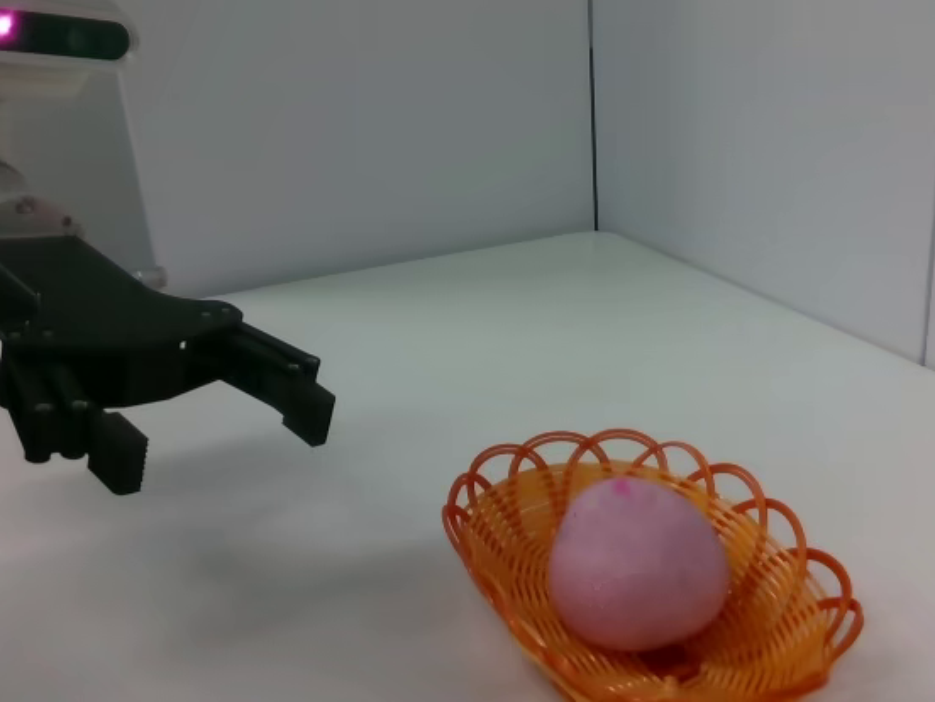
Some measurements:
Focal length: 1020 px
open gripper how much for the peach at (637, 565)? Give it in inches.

Around 2.6 inches across.

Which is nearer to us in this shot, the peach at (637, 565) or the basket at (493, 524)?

Closer: the peach

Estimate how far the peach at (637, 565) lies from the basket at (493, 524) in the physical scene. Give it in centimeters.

It comes to 8.7 centimeters.

